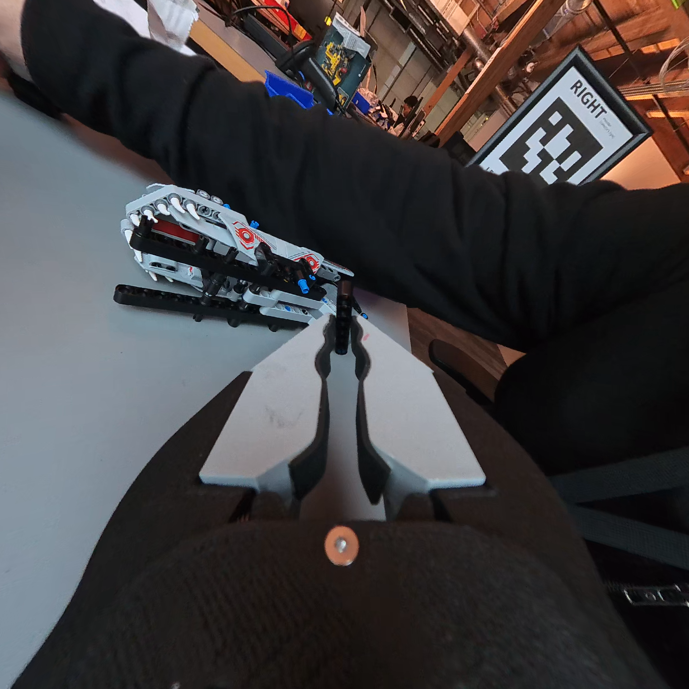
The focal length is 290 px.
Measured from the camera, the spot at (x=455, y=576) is 0.046 m away.
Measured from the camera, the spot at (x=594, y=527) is 0.200 m away.
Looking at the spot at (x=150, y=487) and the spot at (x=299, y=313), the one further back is the spot at (x=299, y=313).
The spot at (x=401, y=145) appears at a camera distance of 0.242 m.
